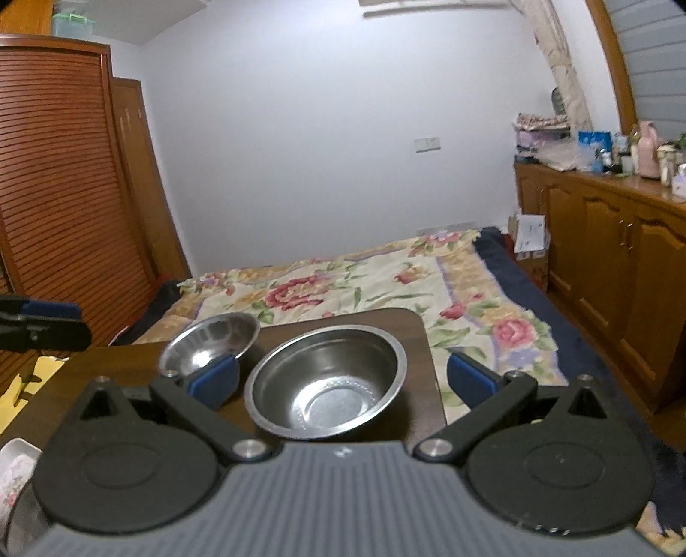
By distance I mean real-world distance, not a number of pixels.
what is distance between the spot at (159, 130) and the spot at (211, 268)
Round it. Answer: About 1.2 meters
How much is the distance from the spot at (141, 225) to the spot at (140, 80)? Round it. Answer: About 1.6 meters
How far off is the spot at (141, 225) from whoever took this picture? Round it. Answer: About 1.2 meters
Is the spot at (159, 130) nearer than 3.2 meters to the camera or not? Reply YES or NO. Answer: YES
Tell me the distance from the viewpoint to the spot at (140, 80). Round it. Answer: About 1.7 meters
